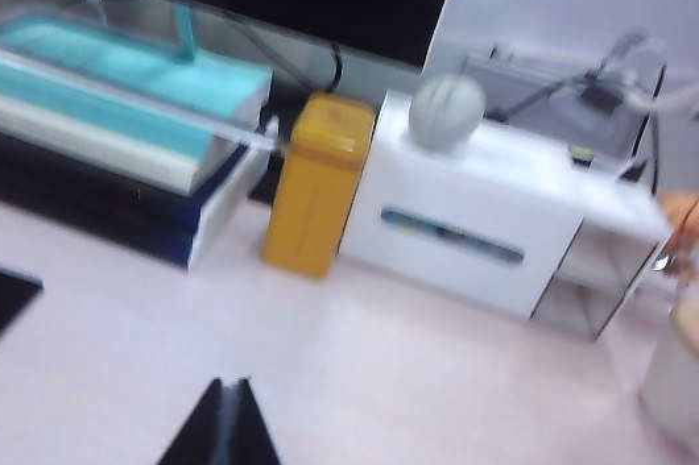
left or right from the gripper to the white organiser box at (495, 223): right
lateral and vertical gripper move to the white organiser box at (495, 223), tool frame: 173 mm right, 224 mm down
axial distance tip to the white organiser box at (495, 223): 325 mm
